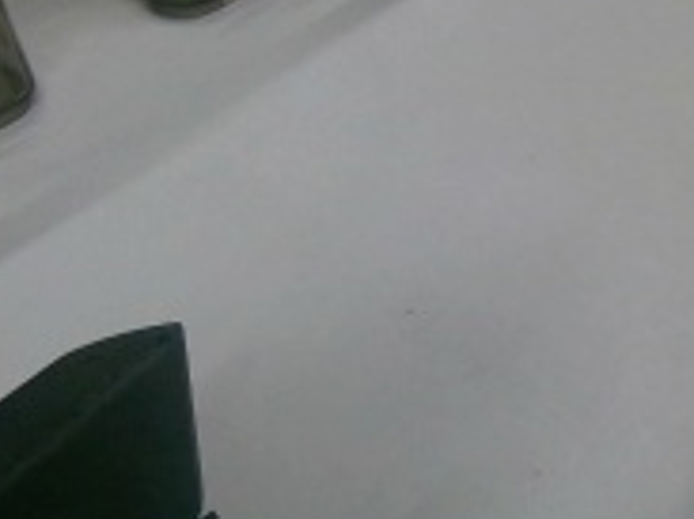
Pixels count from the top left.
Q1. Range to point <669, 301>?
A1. 157 millimetres

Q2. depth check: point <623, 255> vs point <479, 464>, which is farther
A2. point <623, 255>

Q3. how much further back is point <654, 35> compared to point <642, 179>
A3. 35 millimetres

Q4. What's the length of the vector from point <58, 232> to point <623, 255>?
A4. 112 millimetres

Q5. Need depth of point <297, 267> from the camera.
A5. 166 millimetres

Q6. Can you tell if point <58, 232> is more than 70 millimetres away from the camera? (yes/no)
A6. yes

